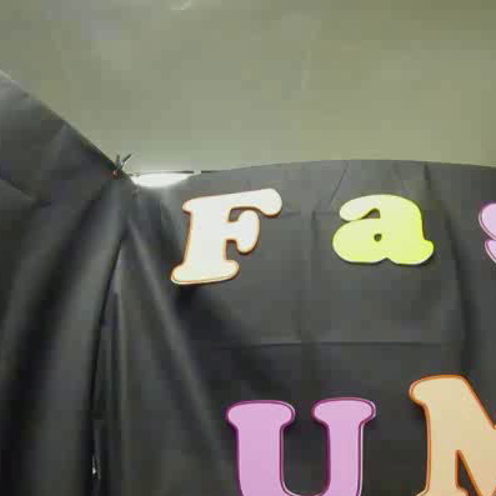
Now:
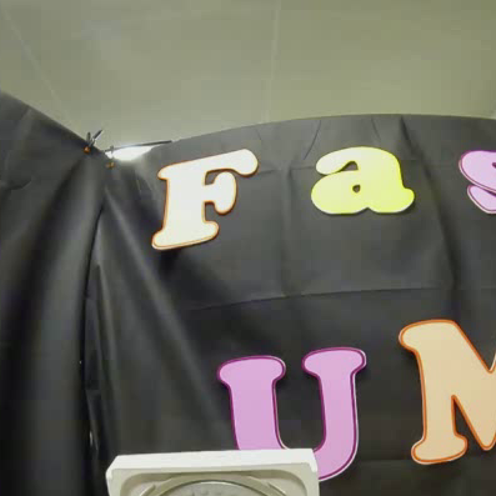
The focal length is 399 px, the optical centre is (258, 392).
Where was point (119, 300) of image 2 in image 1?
[133, 331]
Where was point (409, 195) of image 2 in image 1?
[428, 247]
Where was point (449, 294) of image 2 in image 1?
[460, 348]
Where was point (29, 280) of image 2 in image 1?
[47, 302]
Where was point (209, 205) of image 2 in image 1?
[231, 243]
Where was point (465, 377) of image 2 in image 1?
[470, 432]
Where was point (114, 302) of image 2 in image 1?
[128, 333]
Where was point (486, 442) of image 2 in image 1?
[486, 495]
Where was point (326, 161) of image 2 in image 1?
[350, 207]
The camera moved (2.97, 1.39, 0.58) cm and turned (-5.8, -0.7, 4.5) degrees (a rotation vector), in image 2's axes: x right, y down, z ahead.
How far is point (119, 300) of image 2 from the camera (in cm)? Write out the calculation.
In image 1: (133, 331)
Lens distortion: too large to triangulate
Depth ≈ 84.5 cm
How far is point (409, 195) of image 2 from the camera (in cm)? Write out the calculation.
In image 1: (428, 247)
Lens distortion: too large to triangulate
Depth ≈ 71.7 cm
